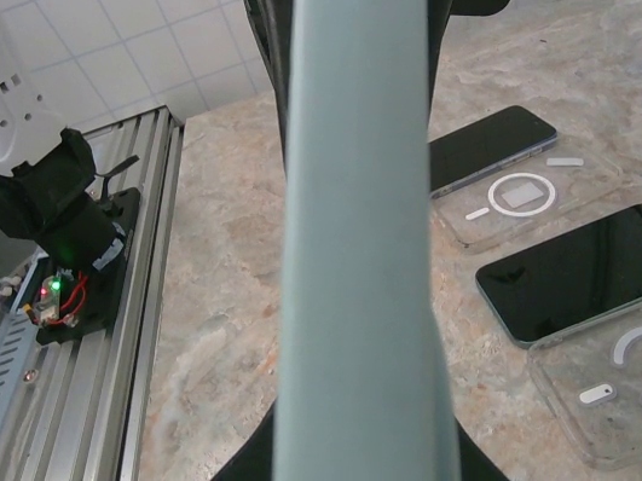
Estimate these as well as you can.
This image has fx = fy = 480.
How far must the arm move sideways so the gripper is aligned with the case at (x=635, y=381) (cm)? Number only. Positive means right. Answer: 16.3
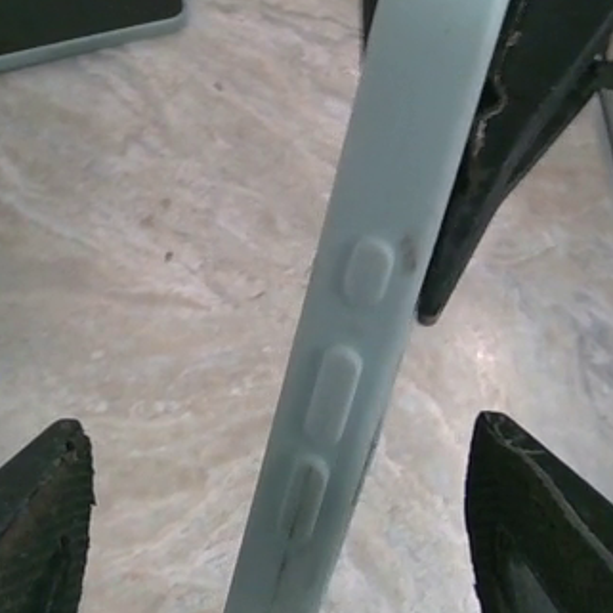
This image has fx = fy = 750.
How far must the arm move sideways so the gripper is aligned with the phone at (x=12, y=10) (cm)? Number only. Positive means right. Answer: -14.1
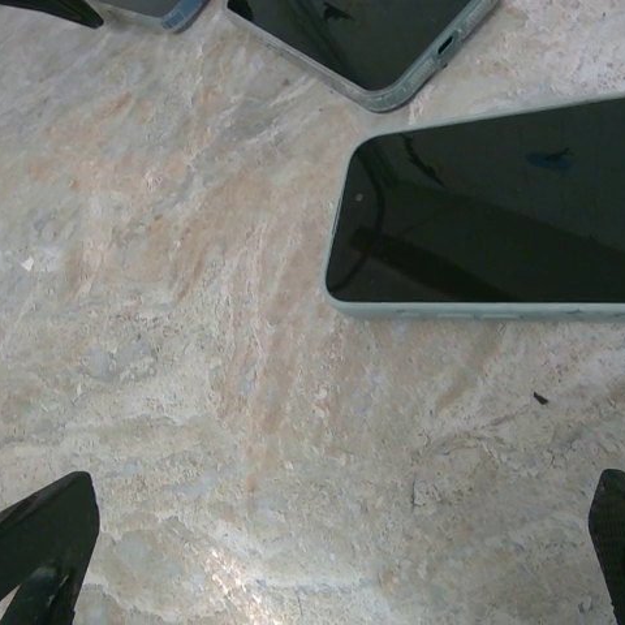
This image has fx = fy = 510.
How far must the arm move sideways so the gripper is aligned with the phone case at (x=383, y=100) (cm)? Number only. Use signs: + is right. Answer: 1.6
